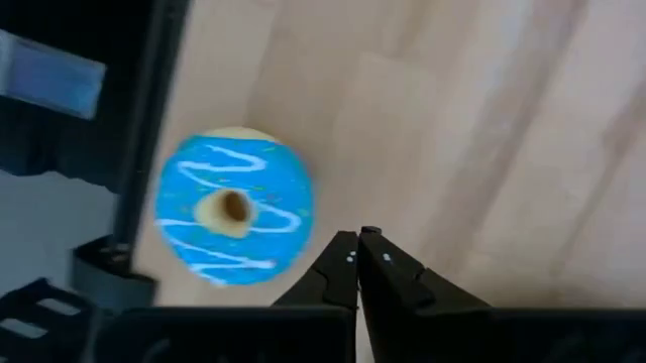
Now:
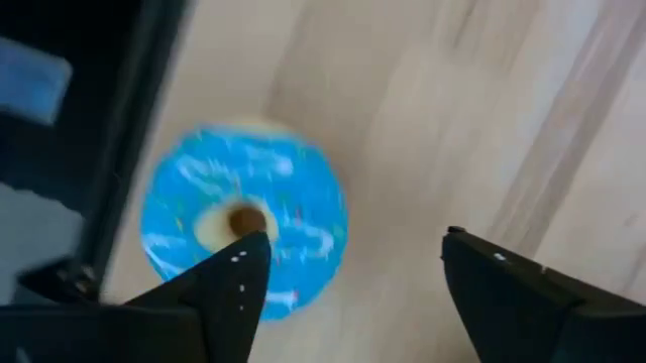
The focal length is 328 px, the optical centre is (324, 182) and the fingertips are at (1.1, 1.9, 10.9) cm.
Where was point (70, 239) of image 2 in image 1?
[108, 221]
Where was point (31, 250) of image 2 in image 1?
[82, 230]
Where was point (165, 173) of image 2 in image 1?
[170, 172]
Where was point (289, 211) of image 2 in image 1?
[264, 199]
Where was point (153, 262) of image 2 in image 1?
[168, 239]
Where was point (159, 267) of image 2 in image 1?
[173, 244]
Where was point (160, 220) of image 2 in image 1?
[170, 207]
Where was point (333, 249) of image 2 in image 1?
[301, 226]
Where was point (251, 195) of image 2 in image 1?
[236, 187]
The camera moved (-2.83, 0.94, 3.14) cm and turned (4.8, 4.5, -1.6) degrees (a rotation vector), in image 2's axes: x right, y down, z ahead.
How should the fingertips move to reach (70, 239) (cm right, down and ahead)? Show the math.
Same point in image 1: (108, 221)
Lens distortion: small
With the camera's turn undone = (108, 221) rotated by (-4.8, -4.5, 1.6) degrees = (64, 245)
Disparity in x = 64 - 70 = -6 px, too small to triangulate
Depth ≈ 15.9 cm
Right of the camera ≈ -12.5 cm
Down from the camera ≈ 2.8 cm
Offset = (right, down, depth) - fingertips = (-12.5, 2.8, 15.9) - (1.1, 1.9, 10.9) = (-13.6, 0.9, 5.0) cm
Between the fingers? no
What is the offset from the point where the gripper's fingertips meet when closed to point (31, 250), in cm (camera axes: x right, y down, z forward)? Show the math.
Same point in image 1: (82, 230)
Lens distortion: small
With the camera's turn undone = (82, 230) rotated by (-4.8, -4.5, 1.6) degrees = (34, 255)
Disparity in y = 255 - 250 = 5 px, too small to triangulate
Depth ≈ 16.0 cm
Right of the camera ≈ -14.5 cm
Down from the camera ≈ 3.4 cm
Offset = (right, down, depth) - fingertips = (-14.5, 3.4, 16.0) - (1.1, 1.9, 10.9) = (-15.6, 1.5, 5.1) cm
Between the fingers? no
